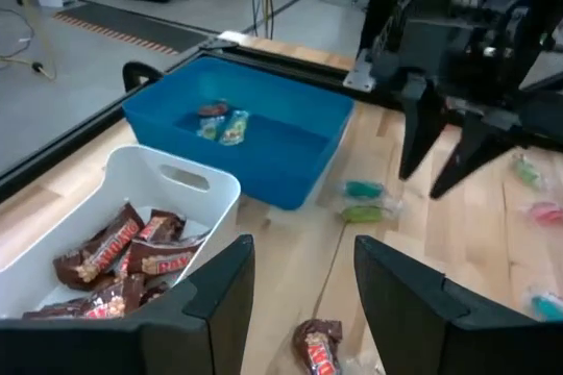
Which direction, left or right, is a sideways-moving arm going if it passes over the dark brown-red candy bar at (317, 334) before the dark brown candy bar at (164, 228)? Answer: left
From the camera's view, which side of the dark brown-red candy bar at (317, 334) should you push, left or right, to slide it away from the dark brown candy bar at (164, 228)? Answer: left
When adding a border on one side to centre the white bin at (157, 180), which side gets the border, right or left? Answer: left
